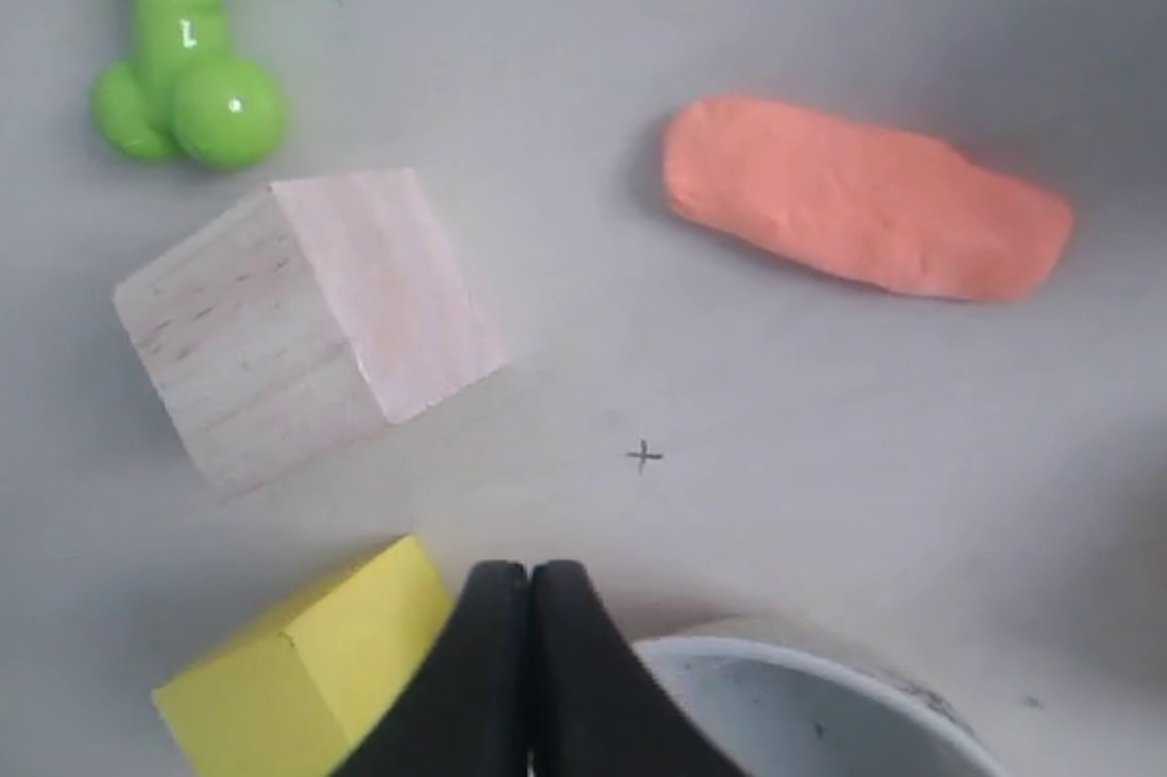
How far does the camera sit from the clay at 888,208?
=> 20.6 cm
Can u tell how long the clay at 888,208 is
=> 8.3 cm
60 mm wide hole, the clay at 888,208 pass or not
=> yep
